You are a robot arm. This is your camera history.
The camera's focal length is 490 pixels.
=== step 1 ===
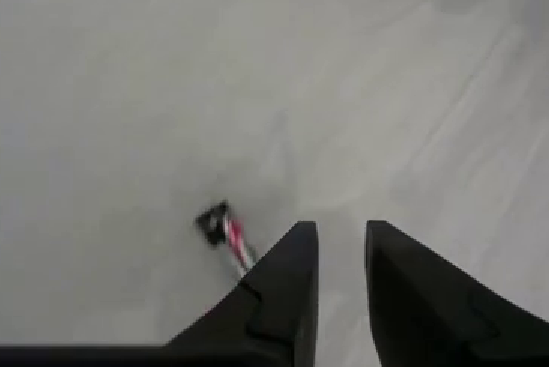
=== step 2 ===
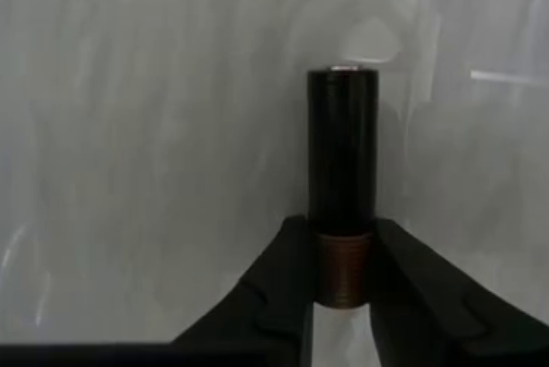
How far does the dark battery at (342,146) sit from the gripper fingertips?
The gap is 31 mm.

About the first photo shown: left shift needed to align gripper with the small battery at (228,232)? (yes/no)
Yes.

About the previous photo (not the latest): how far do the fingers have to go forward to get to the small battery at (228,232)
Close to 70 mm.

